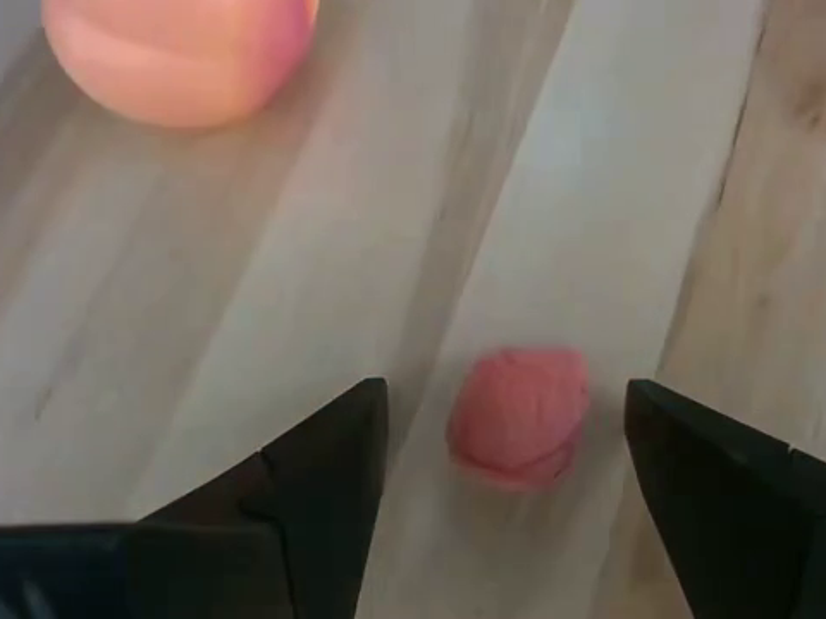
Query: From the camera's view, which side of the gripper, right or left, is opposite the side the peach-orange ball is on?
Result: right
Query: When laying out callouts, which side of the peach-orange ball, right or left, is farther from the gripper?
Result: left
